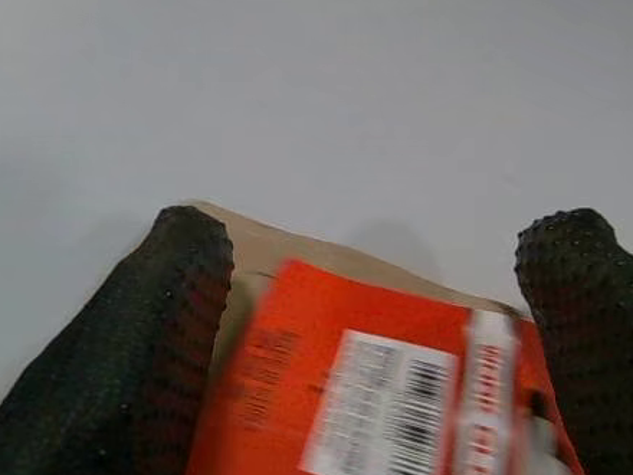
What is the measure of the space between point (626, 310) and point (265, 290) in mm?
64

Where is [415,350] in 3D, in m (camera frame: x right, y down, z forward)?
(0.017, 0.020, 0.103)

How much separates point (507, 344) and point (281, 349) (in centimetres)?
4.0

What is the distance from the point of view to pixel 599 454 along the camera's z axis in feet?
0.25

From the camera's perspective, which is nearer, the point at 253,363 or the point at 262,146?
the point at 253,363

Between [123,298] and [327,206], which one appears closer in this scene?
[123,298]

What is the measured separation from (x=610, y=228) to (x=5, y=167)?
133mm

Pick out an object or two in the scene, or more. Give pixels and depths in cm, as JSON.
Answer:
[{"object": "orange barcode label", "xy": [380, 428], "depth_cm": 9.2}]

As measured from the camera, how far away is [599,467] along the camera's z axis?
7.7 centimetres

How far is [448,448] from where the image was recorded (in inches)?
3.58

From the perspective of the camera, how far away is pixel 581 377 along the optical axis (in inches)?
3.22

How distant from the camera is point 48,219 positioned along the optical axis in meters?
0.13

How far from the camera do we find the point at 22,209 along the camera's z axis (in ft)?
0.44

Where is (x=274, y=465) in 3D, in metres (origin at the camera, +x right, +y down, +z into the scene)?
(-0.006, 0.033, 0.088)

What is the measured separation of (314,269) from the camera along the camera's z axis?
118 millimetres

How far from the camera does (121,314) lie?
0.219ft

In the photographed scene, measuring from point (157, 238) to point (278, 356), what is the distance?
31 millimetres

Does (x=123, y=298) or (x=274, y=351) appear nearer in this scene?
(x=123, y=298)
